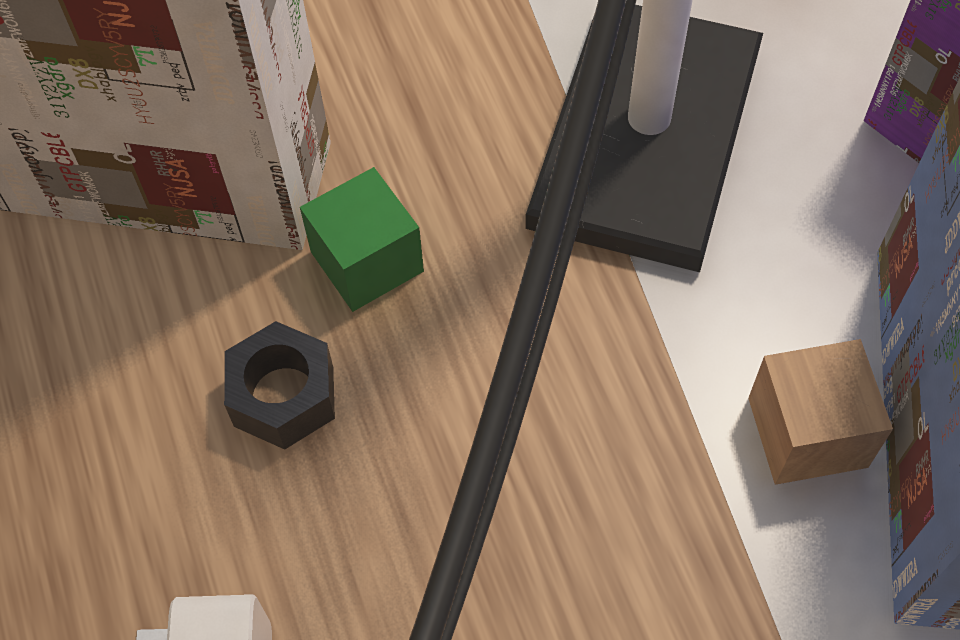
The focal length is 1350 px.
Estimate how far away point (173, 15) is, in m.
0.429
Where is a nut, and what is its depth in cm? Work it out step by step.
Pixel: (266, 359)
Opposite edges: (229, 415), (329, 356)
Size in pixels = sqrt((329 - 229)**2 + (415 - 356)**2) = 116 px
Actual size ~ 4.2 cm
Depth = focal length * actual size / size in pixels = 1350 * 4.2 / 116 = 48.9 cm
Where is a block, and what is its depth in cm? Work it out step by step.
Pixel: (363, 238)
Opposite edges: (335, 188), (392, 288)
Size in pixels = sqrt((392 - 335)**2 + (288 - 188)**2) = 115 px
Actual size ~ 4.6 cm
Depth = focal length * actual size / size in pixels = 1350 * 4.6 / 115 = 54.0 cm
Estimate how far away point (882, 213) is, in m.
0.553
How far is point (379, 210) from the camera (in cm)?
51.8
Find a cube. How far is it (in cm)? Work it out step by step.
Pixel: (818, 411)
Opposite edges: (808, 348), (831, 474)
Size in pixels = sqrt((831 - 808)**2 + (474 - 348)**2) = 128 px
Actual size ~ 4.9 cm
Depth = focal length * actual size / size in pixels = 1350 * 4.9 / 128 = 51.7 cm
